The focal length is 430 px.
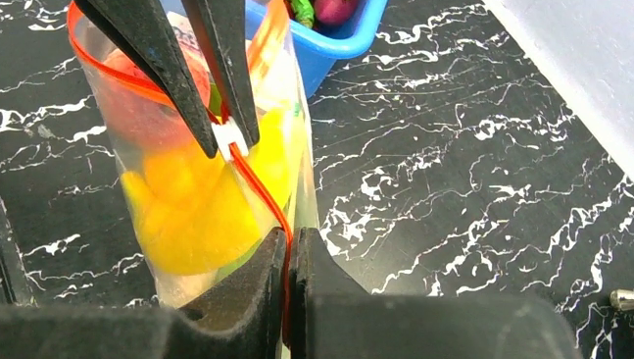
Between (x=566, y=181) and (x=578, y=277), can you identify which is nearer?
(x=578, y=277)

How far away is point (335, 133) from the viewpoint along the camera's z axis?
477 millimetres

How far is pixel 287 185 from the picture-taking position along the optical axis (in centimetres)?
16.1

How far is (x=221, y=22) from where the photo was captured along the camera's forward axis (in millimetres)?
125

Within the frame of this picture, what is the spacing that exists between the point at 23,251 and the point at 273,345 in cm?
32.2

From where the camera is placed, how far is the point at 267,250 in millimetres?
121

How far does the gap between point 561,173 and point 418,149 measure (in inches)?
8.26

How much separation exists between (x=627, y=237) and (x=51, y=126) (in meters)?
0.669

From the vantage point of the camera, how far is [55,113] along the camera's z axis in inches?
15.51

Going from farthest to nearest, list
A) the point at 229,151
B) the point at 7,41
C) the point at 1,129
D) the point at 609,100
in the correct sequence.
the point at 609,100 > the point at 7,41 > the point at 1,129 > the point at 229,151

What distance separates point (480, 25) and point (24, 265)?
656mm

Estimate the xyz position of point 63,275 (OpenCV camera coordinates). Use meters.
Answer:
(-0.203, 0.076, 0.334)

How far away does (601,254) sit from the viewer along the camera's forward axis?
1.671 feet

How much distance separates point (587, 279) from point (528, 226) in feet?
0.290

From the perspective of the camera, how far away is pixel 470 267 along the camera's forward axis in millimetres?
448

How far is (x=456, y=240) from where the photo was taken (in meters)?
0.458

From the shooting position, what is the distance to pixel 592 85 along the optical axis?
0.619m

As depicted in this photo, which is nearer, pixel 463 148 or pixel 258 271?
pixel 258 271

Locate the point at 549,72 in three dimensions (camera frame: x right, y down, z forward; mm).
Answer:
(354, -164, 648)

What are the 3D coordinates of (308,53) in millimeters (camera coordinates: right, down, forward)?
(-8, -112, 380)

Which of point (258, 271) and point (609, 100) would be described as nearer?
point (258, 271)

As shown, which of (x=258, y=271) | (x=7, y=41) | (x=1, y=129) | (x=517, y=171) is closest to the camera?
(x=258, y=271)

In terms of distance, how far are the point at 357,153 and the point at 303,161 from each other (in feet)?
1.010
